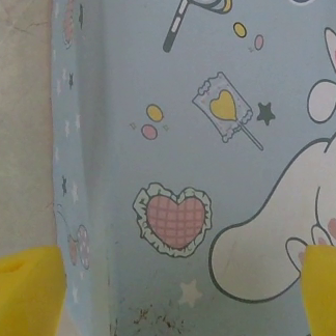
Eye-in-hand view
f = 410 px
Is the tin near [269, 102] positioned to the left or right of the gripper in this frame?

Right.

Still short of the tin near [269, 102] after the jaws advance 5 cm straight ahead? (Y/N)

N.

